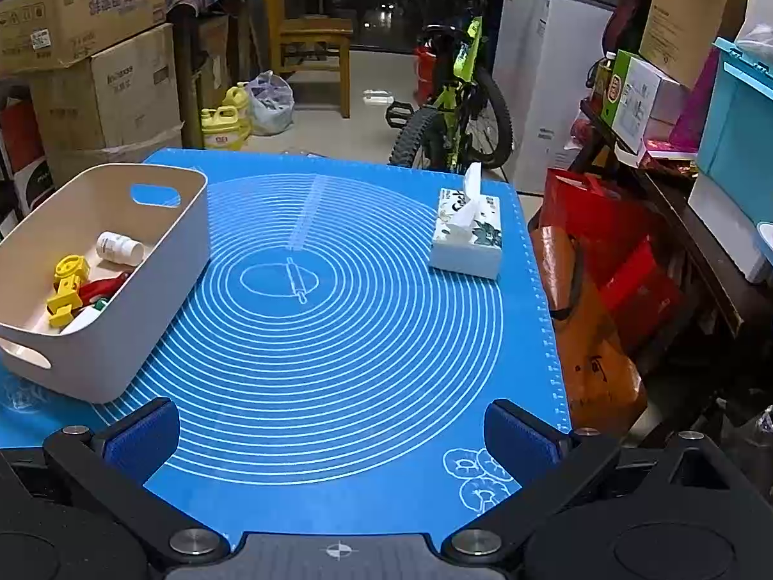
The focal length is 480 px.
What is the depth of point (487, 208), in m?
0.644
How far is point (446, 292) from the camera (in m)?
0.596
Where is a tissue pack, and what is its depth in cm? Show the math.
Position in the image: (474, 252)
Endpoints: (435, 227), (501, 238)
Apparent span = sqrt((501 - 435)**2 + (238 - 227)**2) = 67 px
Physical span ~ 8.9 cm
Depth = focal length * physical span / apparent span = 480 * 8.9 / 67 = 63.8 cm
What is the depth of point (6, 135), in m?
1.011
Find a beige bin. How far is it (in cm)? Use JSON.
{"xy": [90, 365], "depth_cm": 39.1}
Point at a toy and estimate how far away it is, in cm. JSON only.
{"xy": [72, 269], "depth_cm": 53.7}
